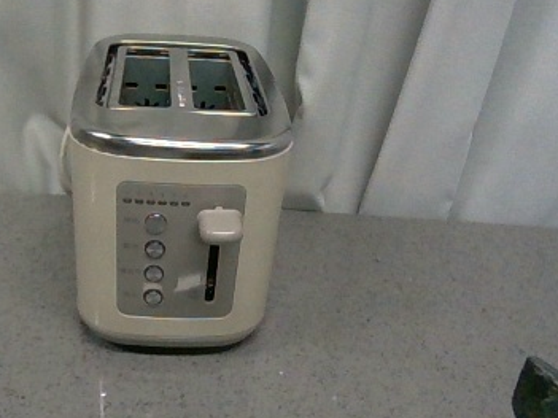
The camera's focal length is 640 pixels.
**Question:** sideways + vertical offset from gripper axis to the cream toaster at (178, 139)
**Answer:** Left by 1.5 centimeters; down by 6.7 centimeters

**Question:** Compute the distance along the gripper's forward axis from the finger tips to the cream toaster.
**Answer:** 30.3 centimeters

